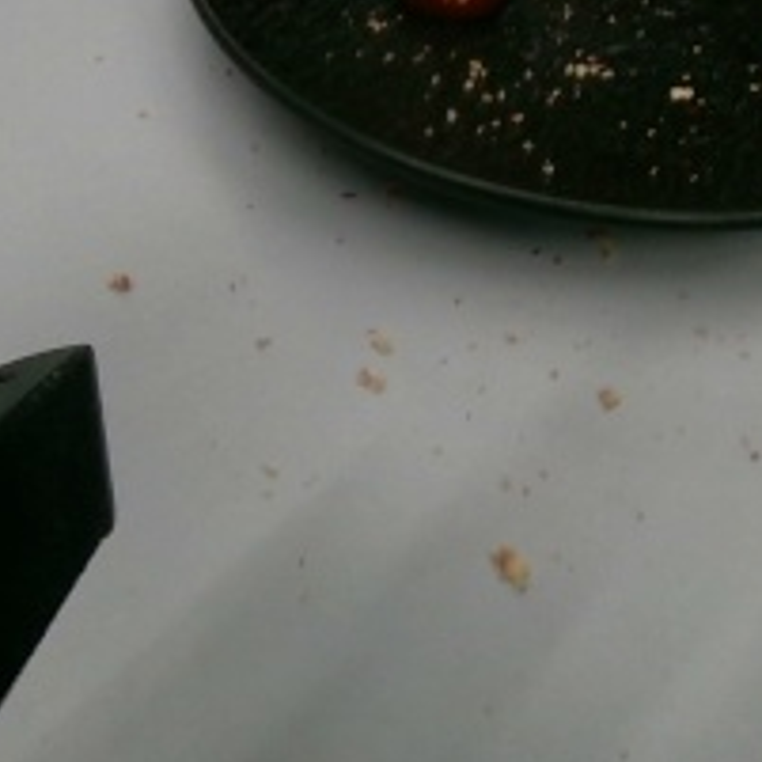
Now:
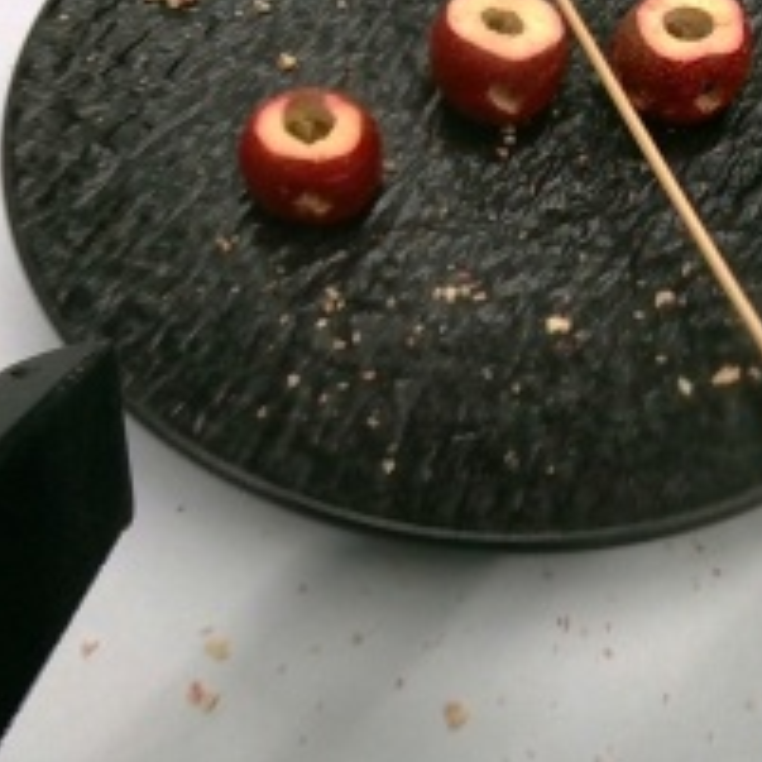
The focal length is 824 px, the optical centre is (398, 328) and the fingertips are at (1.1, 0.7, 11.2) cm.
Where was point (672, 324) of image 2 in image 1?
out of view
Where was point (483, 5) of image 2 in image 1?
out of view
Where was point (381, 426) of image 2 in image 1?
[534, 149]
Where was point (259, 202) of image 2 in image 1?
out of view
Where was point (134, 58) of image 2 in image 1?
out of view
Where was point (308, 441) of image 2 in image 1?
[472, 153]
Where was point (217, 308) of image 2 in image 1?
[374, 68]
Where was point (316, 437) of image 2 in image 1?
[477, 153]
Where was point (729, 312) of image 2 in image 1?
out of view
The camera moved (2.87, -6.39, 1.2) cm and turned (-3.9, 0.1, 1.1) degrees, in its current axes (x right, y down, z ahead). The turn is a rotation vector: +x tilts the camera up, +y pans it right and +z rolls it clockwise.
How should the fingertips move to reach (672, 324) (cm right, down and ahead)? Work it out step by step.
Match in image 1: out of view, so can't triangulate
Estimated depth ≈ 16.2 cm
Right of the camera = (x − centre x) × depth ÷ focal length = (672 − 398) × 16.2 ÷ 824 = 5.4 cm
Down from the camera = (y − centre y) × depth ÷ focal length = (324 − 328) × 16.2 ÷ 824 = -0.1 cm
Offset = (right, down, depth) − fingertips = (5.4, -0.1, 16.2) − (1.1, 0.7, 11.2) = (4.3, -0.8, 5.0) cm
Between the fingers? no
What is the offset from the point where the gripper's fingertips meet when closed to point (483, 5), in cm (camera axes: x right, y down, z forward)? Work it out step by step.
Match in image 1: out of view, so can't triangulate
Estimated depth ≈ 18.1 cm
Right of the camera = (x − centre x) × depth ÷ focal length = (483 − 398) × 18.1 ÷ 824 = 1.9 cm
Down from the camera = (y − centre y) × depth ÷ focal length = (5 − 328) × 18.1 ÷ 824 = -7.1 cm
Offset = (right, down, depth) − fingertips = (1.9, -7.1, 18.1) − (1.1, 0.7, 11.2) = (0.8, -7.8, 6.9) cm
Between the fingers? no
